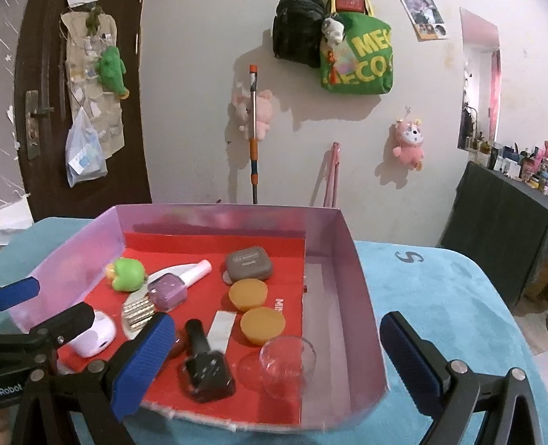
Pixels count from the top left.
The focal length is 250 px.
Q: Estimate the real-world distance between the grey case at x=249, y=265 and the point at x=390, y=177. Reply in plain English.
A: Estimated: 114.6 centimeters.
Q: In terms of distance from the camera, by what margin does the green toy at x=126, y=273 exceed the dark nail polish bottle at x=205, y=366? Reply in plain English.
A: Estimated 8.4 centimeters.
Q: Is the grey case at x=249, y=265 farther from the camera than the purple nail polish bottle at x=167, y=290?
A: Yes
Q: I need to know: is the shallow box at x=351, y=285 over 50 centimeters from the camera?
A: No
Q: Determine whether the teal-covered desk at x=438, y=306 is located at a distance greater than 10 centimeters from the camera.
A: Yes
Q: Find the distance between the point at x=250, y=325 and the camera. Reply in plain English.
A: Depth: 19.2 centimeters.
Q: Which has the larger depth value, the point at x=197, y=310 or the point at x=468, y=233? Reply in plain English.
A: The farther one is the point at x=468, y=233.
